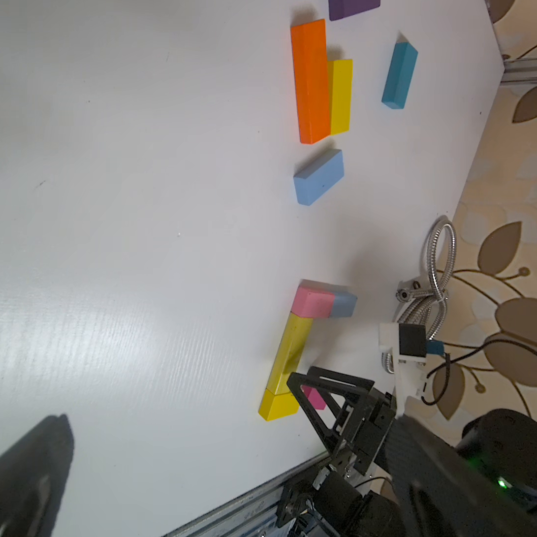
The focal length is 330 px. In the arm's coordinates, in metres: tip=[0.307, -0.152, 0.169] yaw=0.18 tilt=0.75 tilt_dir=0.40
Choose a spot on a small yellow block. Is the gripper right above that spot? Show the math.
Small yellow block: at (341, 68)
Spot straight below the gripper: (63, 273)
Gap right in the image ≈ 0.246 m
Gap up in the image ≈ 0.128 m
Image right, in the arm's axes = (cos(yaw), sin(yaw)) = (cos(0.18), sin(0.18)) = (0.984, 0.179)
Image up, in the arm's axes = (-sin(yaw), cos(yaw)) = (-0.179, 0.984)
Move = gap right × image right + gap up × image up = 0.246 × (0.984, 0.179) + 0.128 × (-0.179, 0.984) = (0.219, 0.170) m
Goal = tip + move = (0.307, -0.152) + (0.219, 0.170) = (0.526, 0.018) m
Length of the move = √(0.219² + 0.170²) = 0.277 m
Lined up (within 0.02 m)? 0.277 ≥ 0.02, so no
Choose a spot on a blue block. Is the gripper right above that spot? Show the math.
Blue block: at (404, 54)
Spot straight below the gripper: (63, 273)
Gap right in the image ≈ 0.364 m
Gap up in the image ≈ 0.152 m
Image right, in the arm's axes = (cos(yaw), sin(yaw)) = (cos(0.18), sin(0.18)) = (0.984, 0.179)
Image up, in the arm's axes = (-sin(yaw), cos(yaw)) = (-0.179, 0.984)
Move = gap right × image right + gap up × image up = 0.364 × (0.984, 0.179) + 0.152 × (-0.179, 0.984) = (0.331, 0.215) m
Goal = tip + move = (0.307, -0.152) + (0.331, 0.215) = (0.638, 0.063) m
Length of the move = √(0.331² + 0.215²) = 0.395 m
Lined up (within 0.02 m)? 0.395 ≥ 0.02, so no
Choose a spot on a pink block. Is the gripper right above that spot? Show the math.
Pink block: at (312, 300)
Spot straight below the gripper: (63, 273)
Gap right in the image ≈ 0.240 m
Gap up in the image ≈ -0.090 m
Image right, in the arm's axes = (cos(yaw), sin(yaw)) = (cos(0.18), sin(0.18)) = (0.984, 0.179)
Image up, in the arm's axes = (-sin(yaw), cos(yaw)) = (-0.179, 0.984)
Move = gap right × image right + gap up × image up = 0.240 × (0.984, 0.179) + (-0.090) × (-0.179, 0.984) = (0.252, -0.046) m
Goal = tip + move = (0.307, -0.152) + (0.252, -0.046) = (0.559, -0.198) m
Length of the move = √(0.252² + (-0.046)²) = 0.256 m
Lined up (within 0.02 m)? 0.256 ≥ 0.02, so no
